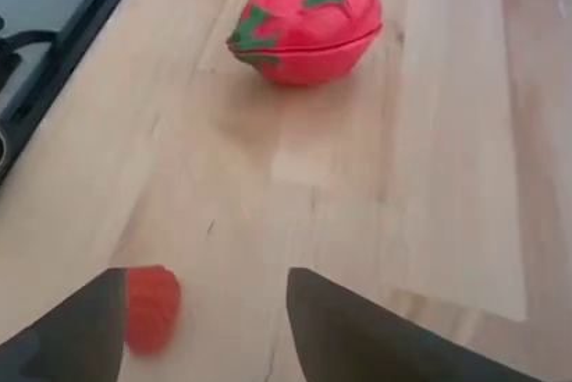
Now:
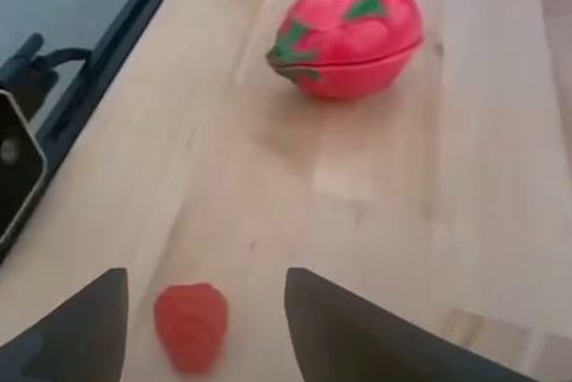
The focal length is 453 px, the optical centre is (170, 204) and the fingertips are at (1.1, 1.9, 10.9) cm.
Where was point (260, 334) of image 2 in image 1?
[214, 315]
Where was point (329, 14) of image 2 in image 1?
[289, 0]
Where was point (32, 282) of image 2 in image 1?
out of view
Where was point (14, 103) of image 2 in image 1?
out of view
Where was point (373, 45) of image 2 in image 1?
[332, 32]
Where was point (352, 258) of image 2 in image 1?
[307, 242]
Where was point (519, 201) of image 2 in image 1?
[468, 189]
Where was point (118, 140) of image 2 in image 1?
[82, 124]
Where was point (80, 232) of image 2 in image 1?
[40, 216]
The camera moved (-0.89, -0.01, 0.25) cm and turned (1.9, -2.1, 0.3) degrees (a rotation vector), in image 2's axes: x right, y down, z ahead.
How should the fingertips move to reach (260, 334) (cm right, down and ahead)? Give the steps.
In image 1: (214, 315)
Lens distortion: small
Corrected for the turn = (214, 315) rotated by (-1.9, 2.1, -0.3) degrees = (232, 331)
Shift in x = 232 - 260 = -28 px
Pixels from centre = 232 - 170 = 62 px
Depth = (focal length · move right - pixels from centre · move ahead) / shift = (453 · (-0.89) - 62 · 0.25) / (-28) = (-403.17 - 15.5) / (-28) = -418.67 / (-28) = 15.0 cm
Right of the camera = (x - centre x) · depth / focal length = (260 - 170) · 15.0 / 453 = 3.0 cm
Down from the camera = (y - centre y) · depth / focal length = (334 - 204) · 15.0 / 453 = 4.3 cm
Offset = (right, down, depth) - fingertips = (3.0, 4.3, 15.0) - (1.1, 1.9, 10.9) = (1.9, 2.4, 4.1) cm
Would the fingertips close on that exact spot? no
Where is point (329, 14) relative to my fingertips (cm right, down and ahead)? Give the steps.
In image 1: (289, 0)
Lens distortion: small
Corrected for the turn = (289, 0) rotated by (-1.9, 2.1, -0.3) degrees = (304, 15)
Shift in x = 304 - 329 = -25 px
Pixels from centre = 304 - 170 = 134 px
Depth = (focal length · move right - pixels from centre · move ahead) / shift = (453 · (-0.89) - 134 · 0.25) / (-25) = (-403.17 - 33.5) / (-25) = -436.67 / (-25) = 17.5 cm
Right of the camera = (x - centre x) · depth / focal length = (329 - 170) · 17.5 / 453 = 6.1 cm
Down from the camera = (y - centre y) · depth / focal length = (14 - 204) · 17.5 / 453 = -7.3 cm
Offset = (right, down, depth) - fingertips = (6.1, -7.3, 17.5) - (1.1, 1.9, 10.9) = (5.0, -9.2, 6.6) cm
Would the fingertips close on that exact spot? no
